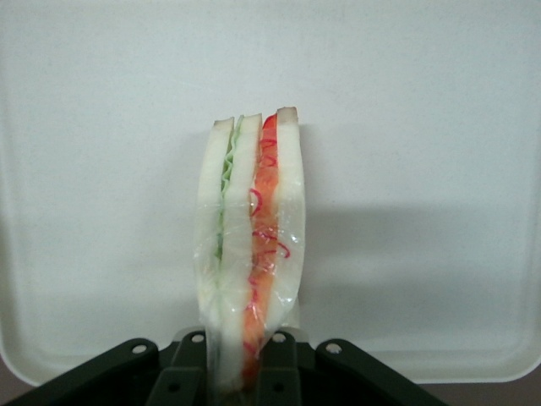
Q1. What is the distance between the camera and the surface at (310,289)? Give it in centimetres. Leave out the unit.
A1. 22.7

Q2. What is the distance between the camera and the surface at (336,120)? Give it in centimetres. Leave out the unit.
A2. 21.0

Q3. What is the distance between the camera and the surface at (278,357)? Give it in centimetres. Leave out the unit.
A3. 10.6

